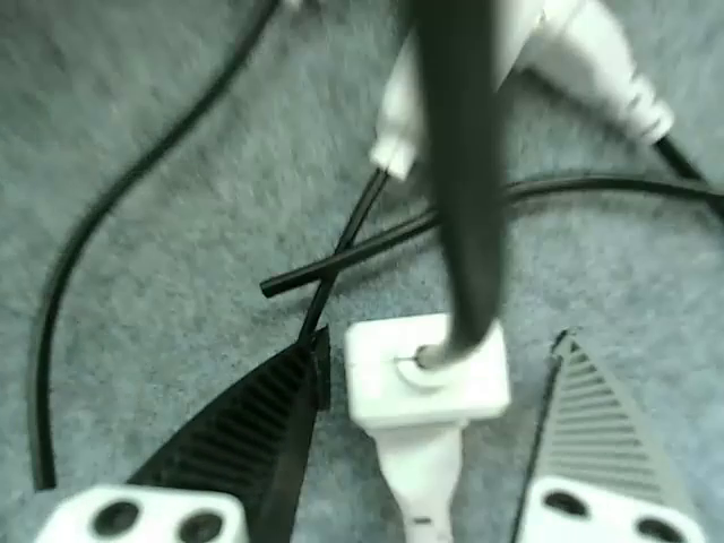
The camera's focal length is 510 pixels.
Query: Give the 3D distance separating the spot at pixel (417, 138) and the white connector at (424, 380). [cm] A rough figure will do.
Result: 5 cm
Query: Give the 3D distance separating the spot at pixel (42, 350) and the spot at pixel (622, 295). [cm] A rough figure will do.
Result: 14 cm
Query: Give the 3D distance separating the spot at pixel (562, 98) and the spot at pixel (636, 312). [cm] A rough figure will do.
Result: 6 cm
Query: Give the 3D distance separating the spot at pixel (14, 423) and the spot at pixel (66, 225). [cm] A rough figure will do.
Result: 6 cm
